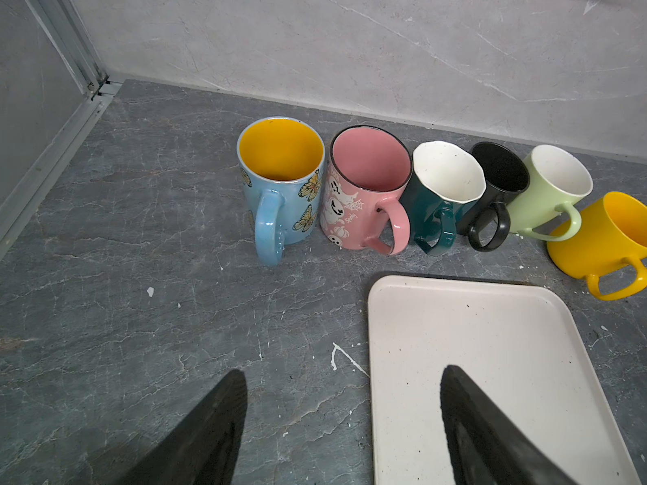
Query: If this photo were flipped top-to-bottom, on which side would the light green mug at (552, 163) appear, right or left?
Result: right
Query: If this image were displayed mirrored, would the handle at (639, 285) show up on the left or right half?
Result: left
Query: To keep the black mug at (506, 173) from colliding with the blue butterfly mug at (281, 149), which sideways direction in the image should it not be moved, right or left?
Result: left
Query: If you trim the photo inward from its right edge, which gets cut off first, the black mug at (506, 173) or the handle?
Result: the handle
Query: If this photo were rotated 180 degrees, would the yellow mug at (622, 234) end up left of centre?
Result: yes
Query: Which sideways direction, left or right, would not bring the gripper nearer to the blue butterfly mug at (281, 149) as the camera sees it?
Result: right
